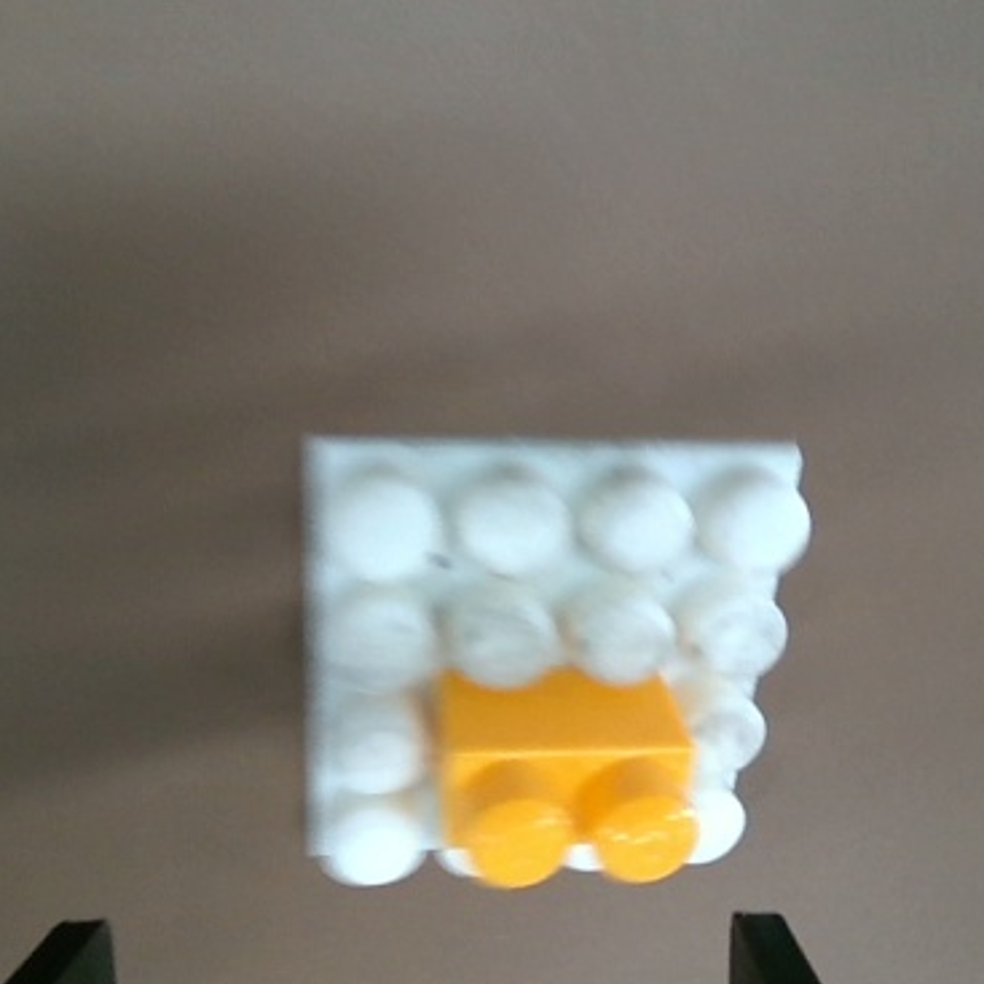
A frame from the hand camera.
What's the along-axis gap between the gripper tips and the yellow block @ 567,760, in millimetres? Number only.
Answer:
88
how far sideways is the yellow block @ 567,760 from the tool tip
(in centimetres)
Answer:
2.8 right
